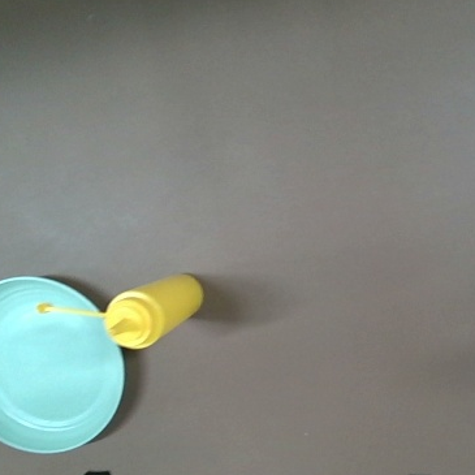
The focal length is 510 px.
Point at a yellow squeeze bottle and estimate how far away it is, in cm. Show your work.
Location: (158, 311)
Opposite edges: (139, 286), (169, 331)
Size in the image = sqrt((169 - 139)^2 + (331 - 286)^2) = 54 px
Physical size ≈ 4.8 cm
Depth = focal length * physical size / size in the image = 510 * 4.8 / 54 = 45.3 cm
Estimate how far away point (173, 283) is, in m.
0.48
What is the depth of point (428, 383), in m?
0.53
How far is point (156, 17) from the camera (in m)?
0.50
